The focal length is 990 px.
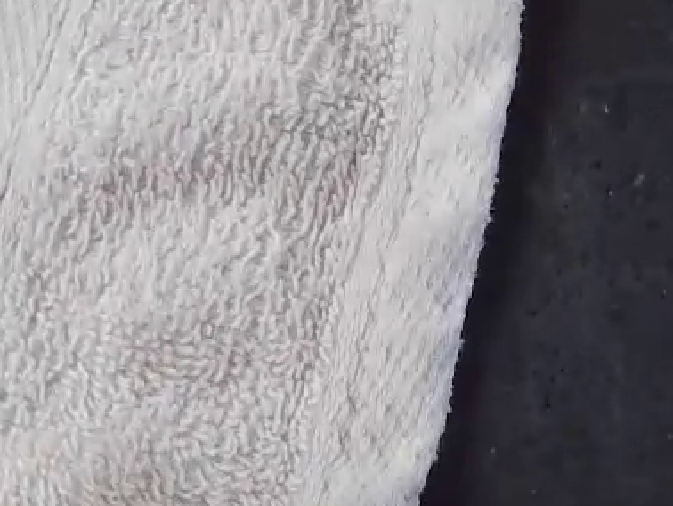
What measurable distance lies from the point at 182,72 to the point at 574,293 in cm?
6.5

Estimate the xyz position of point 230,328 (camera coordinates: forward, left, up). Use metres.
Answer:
(0.134, 0.014, -0.010)

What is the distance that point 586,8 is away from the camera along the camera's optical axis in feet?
0.463

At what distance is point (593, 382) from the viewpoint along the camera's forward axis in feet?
0.429

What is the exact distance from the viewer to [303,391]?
131 mm

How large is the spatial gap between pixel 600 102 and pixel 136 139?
0.068 metres

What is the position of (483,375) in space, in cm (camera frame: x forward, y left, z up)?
(13.2, -2.0, -1.7)

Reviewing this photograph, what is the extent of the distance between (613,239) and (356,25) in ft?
0.157

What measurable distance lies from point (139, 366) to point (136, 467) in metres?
0.014

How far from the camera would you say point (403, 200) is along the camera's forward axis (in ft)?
0.442

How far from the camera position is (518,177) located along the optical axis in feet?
0.450

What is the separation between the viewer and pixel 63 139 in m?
0.142

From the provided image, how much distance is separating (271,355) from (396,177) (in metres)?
0.030

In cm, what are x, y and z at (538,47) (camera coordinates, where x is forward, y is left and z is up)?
(14.0, -3.0, 3.0)

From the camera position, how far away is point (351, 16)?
140mm

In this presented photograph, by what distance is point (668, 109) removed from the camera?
0.449 feet

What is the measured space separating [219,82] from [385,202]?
0.030 m

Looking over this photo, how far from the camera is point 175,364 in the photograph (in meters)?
0.134
